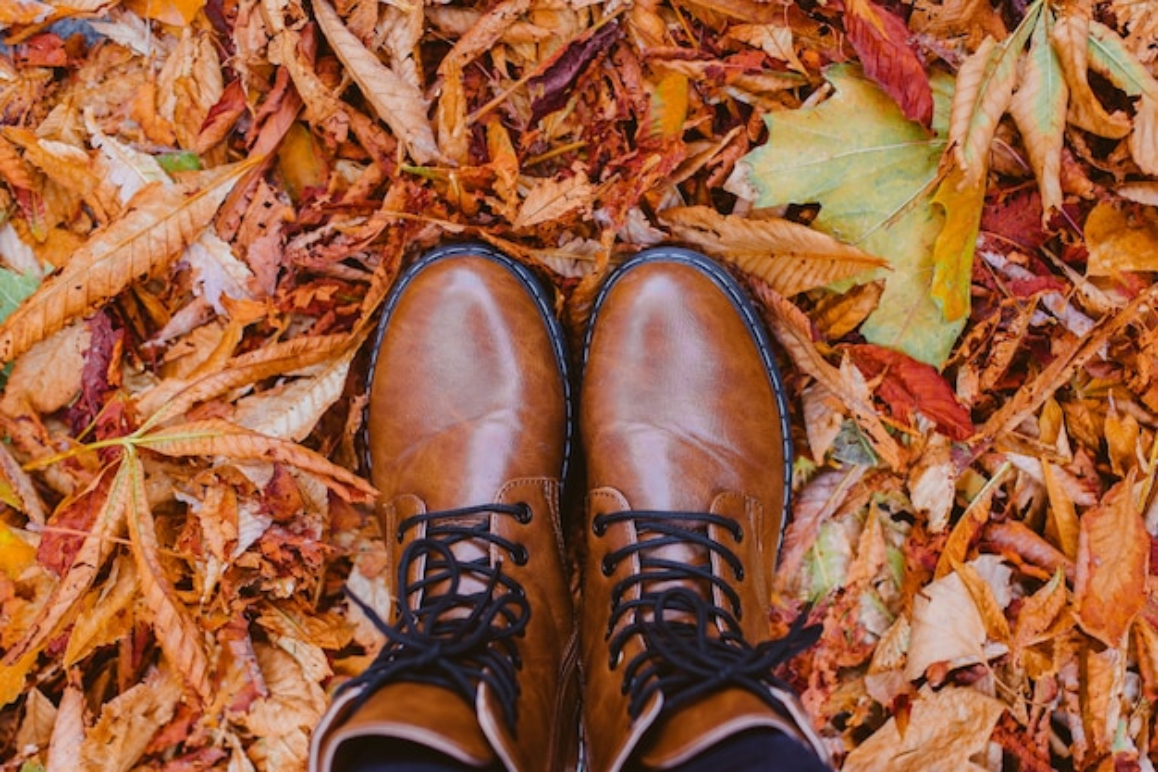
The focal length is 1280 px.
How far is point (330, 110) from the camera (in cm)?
67.9
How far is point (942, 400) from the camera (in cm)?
67.9
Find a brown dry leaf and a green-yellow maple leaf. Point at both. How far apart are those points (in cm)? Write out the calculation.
Brown dry leaf: pixel (161, 587), depth ≈ 67.6 cm
Green-yellow maple leaf: pixel (870, 199), depth ≈ 67.1 cm
Offset in the image plane ≈ 42.6 cm
Depth offset = 67.6 − 67.1 = 0.5 cm
Distance = √(offset in the image plane² + depth offset²) = √(42.6² + 0.5²) = 42.6 cm
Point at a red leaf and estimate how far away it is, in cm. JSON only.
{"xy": [912, 389], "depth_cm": 68.1}
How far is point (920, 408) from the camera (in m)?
0.684
